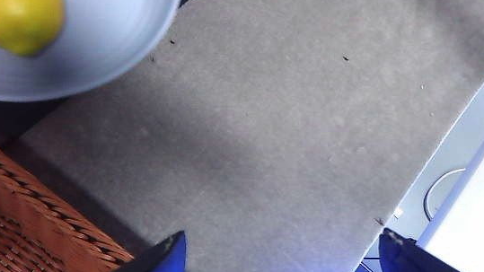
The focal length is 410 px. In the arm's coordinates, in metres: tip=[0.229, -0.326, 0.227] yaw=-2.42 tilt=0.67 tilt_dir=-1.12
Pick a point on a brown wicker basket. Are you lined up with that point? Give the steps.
Brown wicker basket: at (48, 252)
Spot straight below the gripper: (230, 266)
Offset right in the picture ≈ -0.132 m
Offset up in the picture ≈ 0.010 m
Picture right, in the arm's axes = (cos(yaw), sin(yaw)) = (cos(-2.42), sin(-2.42)) = (-0.751, -0.661)
Picture up, in the arm's axes = (-sin(yaw), cos(yaw)) = (0.661, -0.751)
Move = offset right × picture right + offset up × picture up = -0.132 × (-0.751, -0.661) + 0.010 × (0.661, -0.751) = (0.106, 0.080) m
Target = tip + move = (0.229, -0.326) + (0.106, 0.080) = (0.335, -0.246) m
Length of the move = √(0.106² + 0.080²) = 0.133 m
Lined up (within 0.02 m)? 0.133 ≥ 0.02, so no
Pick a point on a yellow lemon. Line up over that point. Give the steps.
Yellow lemon: at (27, 10)
Spot straight below the gripper: (230, 266)
Offset right in the picture ≈ -0.155 m
Offset up in the picture ≈ 0.176 m
Picture right, in the arm's axes = (cos(yaw), sin(yaw)) = (cos(-2.42), sin(-2.42)) = (-0.751, -0.661)
Picture up, in the arm's axes = (-sin(yaw), cos(yaw)) = (0.661, -0.751)
Move = offset right × picture right + offset up × picture up = -0.155 × (-0.751, -0.661) + 0.176 × (0.661, -0.751) = (0.233, -0.030) m
Target = tip + move = (0.229, -0.326) + (0.233, -0.030) = (0.462, -0.356) m
Length of the move = √(0.233² + (-0.030)²) = 0.235 m
Already lined up (within 0.02 m)? 0.235 ≥ 0.02, so no
